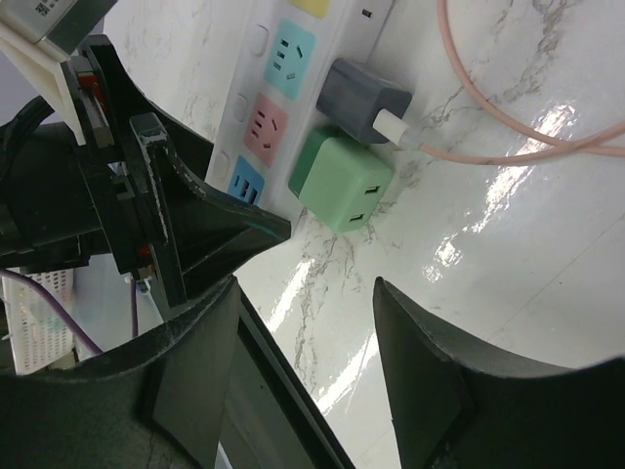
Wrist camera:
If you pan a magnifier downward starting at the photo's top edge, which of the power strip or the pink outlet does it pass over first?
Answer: the power strip
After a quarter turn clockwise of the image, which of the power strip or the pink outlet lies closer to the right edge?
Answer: the power strip
